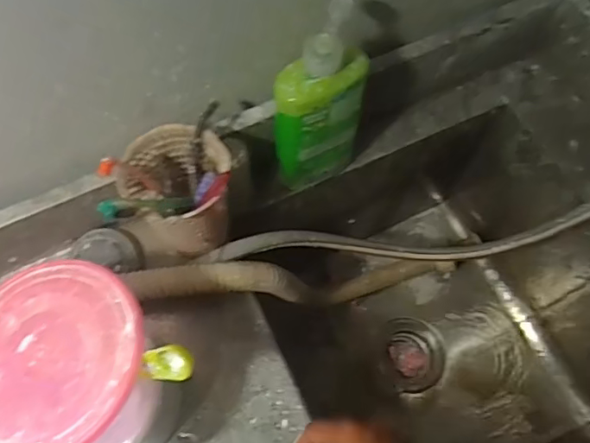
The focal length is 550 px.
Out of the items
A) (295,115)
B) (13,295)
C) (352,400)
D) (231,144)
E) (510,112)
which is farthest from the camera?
(352,400)

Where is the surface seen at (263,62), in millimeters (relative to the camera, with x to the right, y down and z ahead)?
(-33, -163, 556)

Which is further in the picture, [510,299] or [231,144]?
[510,299]

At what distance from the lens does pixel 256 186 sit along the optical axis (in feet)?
2.151

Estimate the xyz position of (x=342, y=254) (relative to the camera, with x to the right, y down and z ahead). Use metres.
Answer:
(0.078, 0.054, 0.921)

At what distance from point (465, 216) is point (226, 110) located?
1.656 ft

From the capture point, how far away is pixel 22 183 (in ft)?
1.740

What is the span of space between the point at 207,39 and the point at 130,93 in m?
0.091

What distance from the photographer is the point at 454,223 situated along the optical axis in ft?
3.084

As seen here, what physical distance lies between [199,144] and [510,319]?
1.958 ft

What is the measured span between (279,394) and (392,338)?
39.5 cm

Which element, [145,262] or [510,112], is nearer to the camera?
[145,262]

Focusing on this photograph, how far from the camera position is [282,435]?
556 millimetres

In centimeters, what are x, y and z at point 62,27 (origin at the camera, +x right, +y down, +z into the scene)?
(-19.7, -16.5, 45.0)

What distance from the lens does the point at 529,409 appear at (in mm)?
830

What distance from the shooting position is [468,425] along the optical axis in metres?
0.803

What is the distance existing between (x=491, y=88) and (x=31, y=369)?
0.615m

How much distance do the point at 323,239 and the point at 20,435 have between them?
392 mm

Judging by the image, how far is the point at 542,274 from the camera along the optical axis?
873mm

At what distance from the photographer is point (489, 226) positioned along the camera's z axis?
89.8cm

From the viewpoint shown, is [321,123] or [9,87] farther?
[321,123]

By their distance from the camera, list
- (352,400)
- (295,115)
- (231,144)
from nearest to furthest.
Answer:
(295,115) → (231,144) → (352,400)

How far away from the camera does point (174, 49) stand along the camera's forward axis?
0.491m
